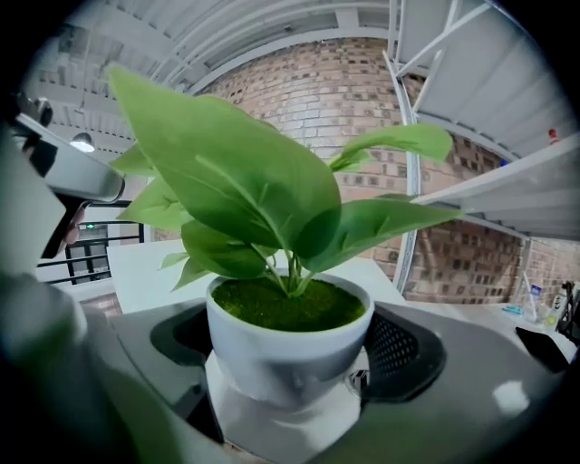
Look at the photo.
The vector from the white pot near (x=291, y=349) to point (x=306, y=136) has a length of 30 inches.
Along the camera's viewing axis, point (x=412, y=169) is 15 inches out.
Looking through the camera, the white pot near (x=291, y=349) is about 2 inches away.
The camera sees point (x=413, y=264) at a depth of 18 inches.
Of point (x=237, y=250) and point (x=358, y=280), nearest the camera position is point (x=237, y=250).
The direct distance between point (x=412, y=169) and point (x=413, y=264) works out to 15 inches.
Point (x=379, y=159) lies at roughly 19 inches from the camera.
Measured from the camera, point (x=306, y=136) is 23 inches away.
